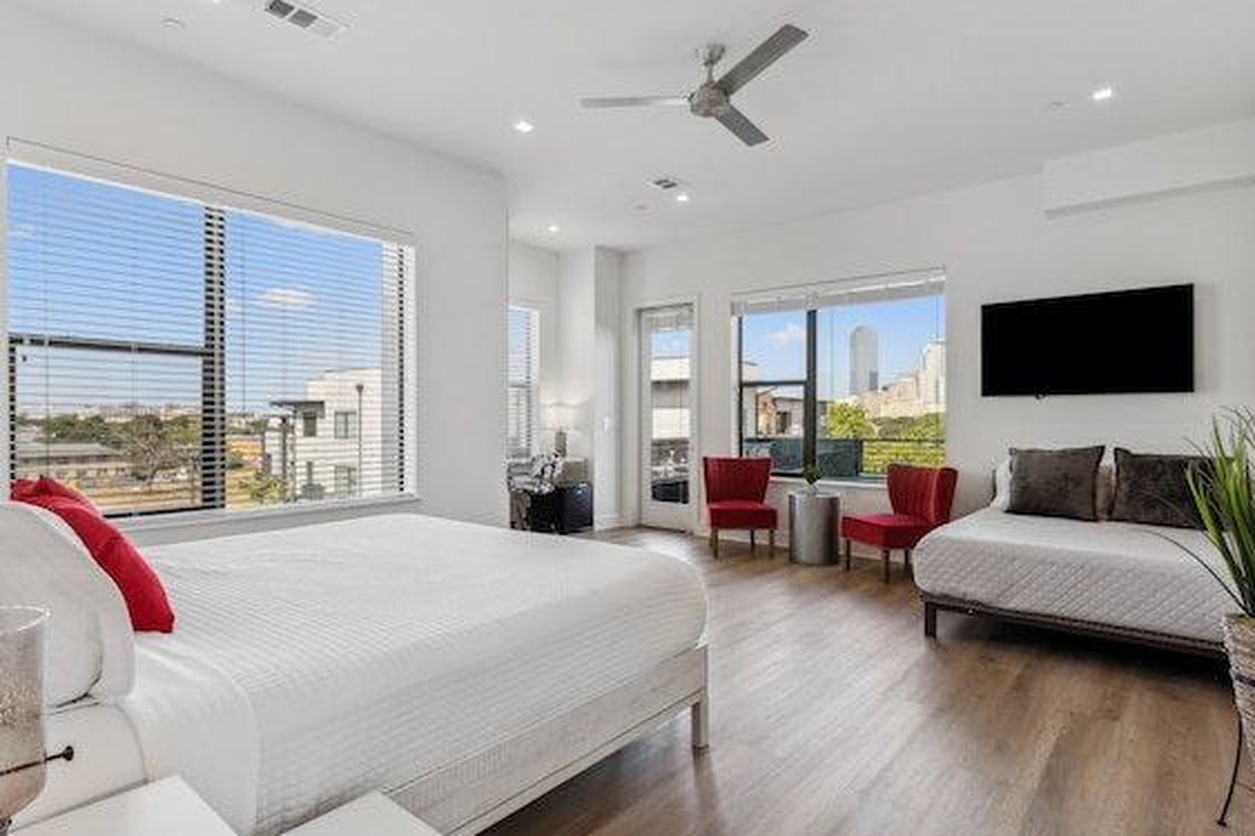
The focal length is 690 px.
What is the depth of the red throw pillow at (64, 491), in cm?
195.5
